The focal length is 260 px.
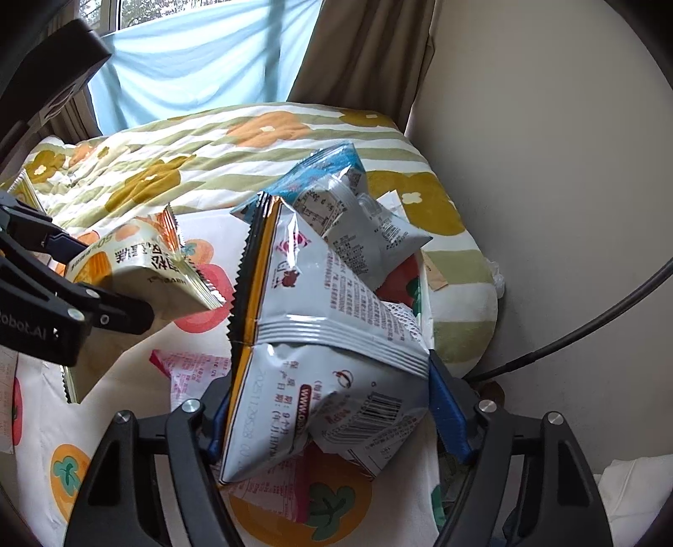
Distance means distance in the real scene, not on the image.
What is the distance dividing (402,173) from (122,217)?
0.723 metres

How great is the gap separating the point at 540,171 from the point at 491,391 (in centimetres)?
58.1

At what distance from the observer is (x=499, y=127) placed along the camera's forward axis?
1.669ft

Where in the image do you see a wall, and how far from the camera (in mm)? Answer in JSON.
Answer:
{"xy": [547, 189], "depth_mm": 407}

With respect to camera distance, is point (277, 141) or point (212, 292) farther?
point (277, 141)

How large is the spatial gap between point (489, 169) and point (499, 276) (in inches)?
12.07

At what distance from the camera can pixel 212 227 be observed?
0.728 ft

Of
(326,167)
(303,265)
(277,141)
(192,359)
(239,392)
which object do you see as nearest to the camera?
(239,392)

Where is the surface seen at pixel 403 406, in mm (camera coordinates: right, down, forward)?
(25, 45, 87)

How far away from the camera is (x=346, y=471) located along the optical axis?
12.5 centimetres

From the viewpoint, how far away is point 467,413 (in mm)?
68

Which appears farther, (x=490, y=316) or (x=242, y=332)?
(x=490, y=316)

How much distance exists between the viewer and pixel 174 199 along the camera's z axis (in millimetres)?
490

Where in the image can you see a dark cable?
(586, 330)

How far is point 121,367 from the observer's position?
0.135 m

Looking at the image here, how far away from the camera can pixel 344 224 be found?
0.144 metres

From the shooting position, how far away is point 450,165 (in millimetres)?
769

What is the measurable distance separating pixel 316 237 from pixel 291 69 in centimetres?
133.4

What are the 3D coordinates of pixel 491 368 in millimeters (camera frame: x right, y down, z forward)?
(445, 236, 618)

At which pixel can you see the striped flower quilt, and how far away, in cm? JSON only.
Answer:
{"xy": [202, 152], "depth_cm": 61.9}
